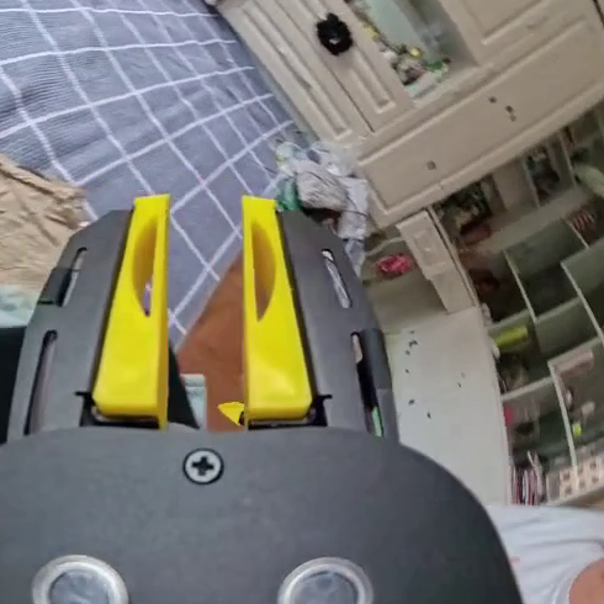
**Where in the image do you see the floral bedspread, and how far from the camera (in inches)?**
Not in view.

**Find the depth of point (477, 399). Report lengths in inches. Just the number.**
93.1

